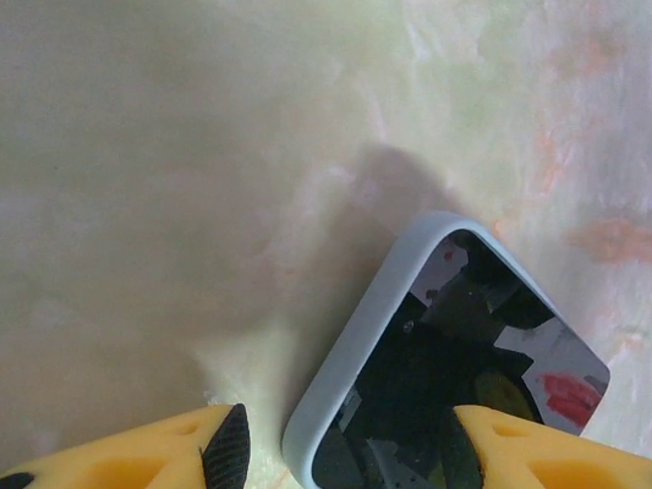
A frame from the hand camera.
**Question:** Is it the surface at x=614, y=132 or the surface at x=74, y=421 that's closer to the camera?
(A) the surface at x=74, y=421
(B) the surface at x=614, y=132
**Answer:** A

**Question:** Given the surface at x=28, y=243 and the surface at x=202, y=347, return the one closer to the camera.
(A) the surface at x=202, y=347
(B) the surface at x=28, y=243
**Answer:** B

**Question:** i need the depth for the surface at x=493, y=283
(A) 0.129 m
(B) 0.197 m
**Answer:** A

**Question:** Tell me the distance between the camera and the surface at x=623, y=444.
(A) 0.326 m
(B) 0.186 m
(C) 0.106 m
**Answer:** A

